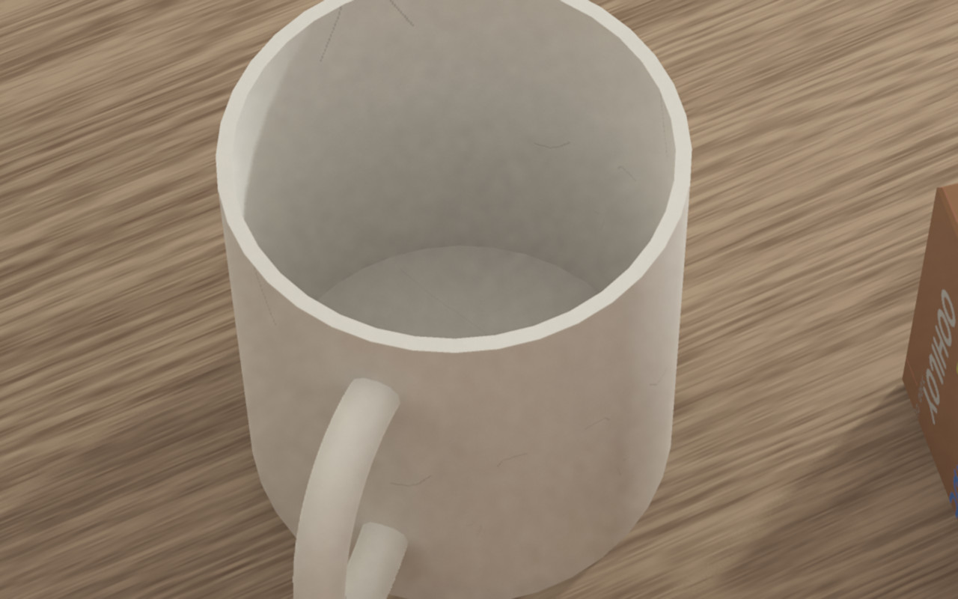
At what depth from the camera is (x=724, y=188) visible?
28.71 inches

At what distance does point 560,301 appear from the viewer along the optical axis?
0.708 m

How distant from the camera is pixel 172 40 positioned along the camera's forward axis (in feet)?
2.474

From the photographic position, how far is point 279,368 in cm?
62.5

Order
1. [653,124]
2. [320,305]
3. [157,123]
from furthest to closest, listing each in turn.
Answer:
[157,123], [653,124], [320,305]

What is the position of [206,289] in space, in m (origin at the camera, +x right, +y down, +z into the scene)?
(-0.059, -0.002, 0.716)

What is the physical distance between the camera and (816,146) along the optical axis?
0.735m

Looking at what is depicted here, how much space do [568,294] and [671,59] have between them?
7.1 cm

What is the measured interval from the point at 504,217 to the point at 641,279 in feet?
0.351

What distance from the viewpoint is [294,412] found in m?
0.635

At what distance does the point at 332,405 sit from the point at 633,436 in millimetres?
65

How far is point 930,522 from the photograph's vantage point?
682 millimetres

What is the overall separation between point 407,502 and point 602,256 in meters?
0.085

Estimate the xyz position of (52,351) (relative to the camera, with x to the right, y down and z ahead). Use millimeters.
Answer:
(-92, 11, 707)

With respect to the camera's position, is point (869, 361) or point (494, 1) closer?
point (494, 1)

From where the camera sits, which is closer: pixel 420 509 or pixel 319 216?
pixel 420 509

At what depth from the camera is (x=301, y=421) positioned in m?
0.635

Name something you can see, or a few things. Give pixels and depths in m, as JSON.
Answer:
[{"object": "mug", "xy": [455, 236], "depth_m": 0.713}]
